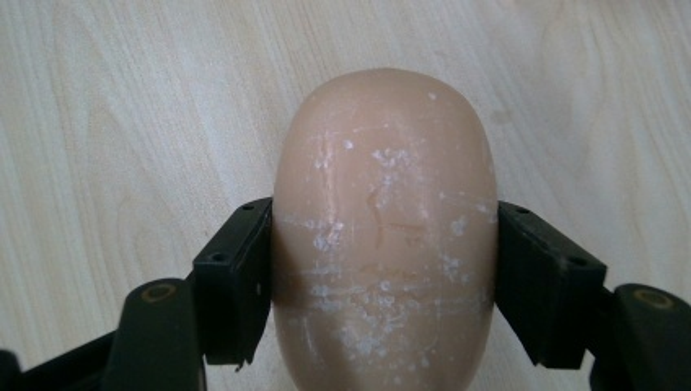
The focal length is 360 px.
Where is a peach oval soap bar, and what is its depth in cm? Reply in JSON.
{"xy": [385, 233], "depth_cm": 7.1}
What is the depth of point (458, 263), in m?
0.075
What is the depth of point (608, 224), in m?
0.132
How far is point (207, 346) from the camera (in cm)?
6.9
